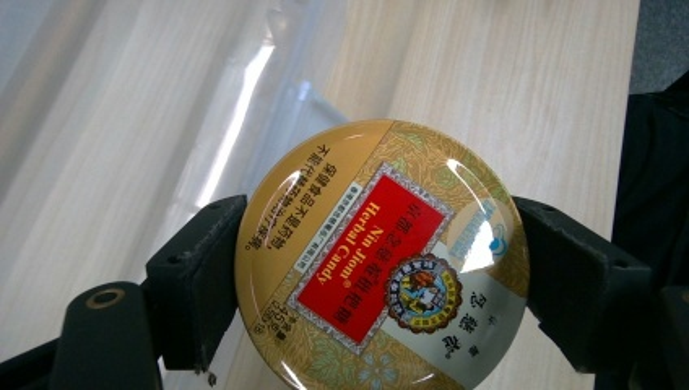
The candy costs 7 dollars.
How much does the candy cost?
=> The candy costs 7 dollars.
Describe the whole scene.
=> A black gripper holds a round, mostly gold tin with a red label reading Herbal Candy and Chinese writing. Behind it is a pale wood-grain surface with something clear and shiny, like plastic, lying on it. Dark material and a bit of grey floor show at the right.
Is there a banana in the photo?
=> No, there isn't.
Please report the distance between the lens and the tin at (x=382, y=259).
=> ~0.078 meters.
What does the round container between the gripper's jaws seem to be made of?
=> It seems to be made of printed metal.
